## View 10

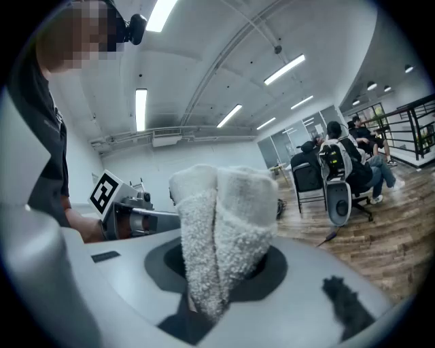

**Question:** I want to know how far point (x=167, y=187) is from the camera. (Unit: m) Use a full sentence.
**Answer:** The range from the camera to point (x=167, y=187) is 3.18 m.

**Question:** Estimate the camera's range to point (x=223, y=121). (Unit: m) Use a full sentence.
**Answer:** The depth at point (x=223, y=121) is 3.42 m.

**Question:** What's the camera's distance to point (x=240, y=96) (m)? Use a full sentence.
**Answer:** The z-distance from the camera to point (x=240, y=96) is 3.40 m.

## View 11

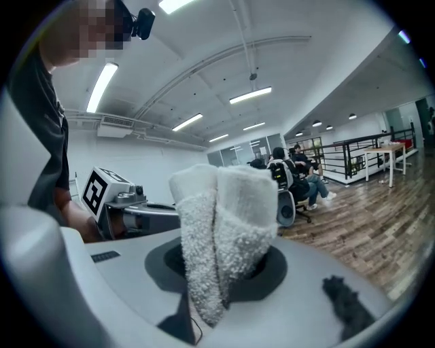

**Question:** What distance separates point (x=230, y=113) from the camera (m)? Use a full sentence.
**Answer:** Seen from the camera, point (x=230, y=113) lies at a depth of 4.86 m.

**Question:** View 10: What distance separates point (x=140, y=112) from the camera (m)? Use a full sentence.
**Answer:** The camera sees point (x=140, y=112) at a depth of 1.56 m.

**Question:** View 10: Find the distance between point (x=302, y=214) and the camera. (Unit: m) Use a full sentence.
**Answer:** Looking through the camera, point (x=302, y=214) is about 1.35 m away.

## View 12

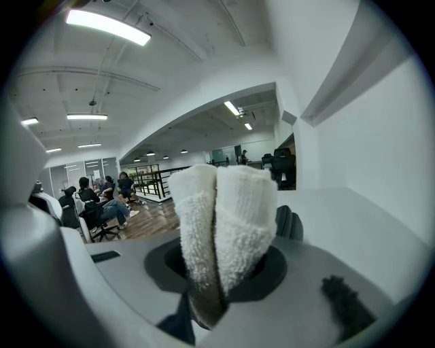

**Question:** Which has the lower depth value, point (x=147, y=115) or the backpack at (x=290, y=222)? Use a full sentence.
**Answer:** In the depth comparison of point (x=147, y=115) and the backpack at (x=290, y=222), the closer one is the backpack at (x=290, y=222).

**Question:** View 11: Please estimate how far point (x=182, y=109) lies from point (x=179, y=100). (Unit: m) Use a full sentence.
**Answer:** Between point (x=182, y=109) and point (x=179, y=100), the distance is 0.55 m.

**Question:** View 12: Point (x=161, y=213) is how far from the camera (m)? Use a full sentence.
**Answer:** Point (x=161, y=213) sits 2.22 m from the camera.

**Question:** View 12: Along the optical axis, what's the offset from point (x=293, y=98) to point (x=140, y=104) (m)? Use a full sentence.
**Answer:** Depth-wise, point (x=140, y=104) exceeds point (x=293, y=98) by 1.82 m.

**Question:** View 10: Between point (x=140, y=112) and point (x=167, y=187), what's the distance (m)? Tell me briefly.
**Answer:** Straight-line distance, point (x=140, y=112) to point (x=167, y=187): 2.33 m.

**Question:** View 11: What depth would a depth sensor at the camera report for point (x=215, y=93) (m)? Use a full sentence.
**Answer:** Relative to the camera, point (x=215, y=93) sits at a depth of 3.02 m.

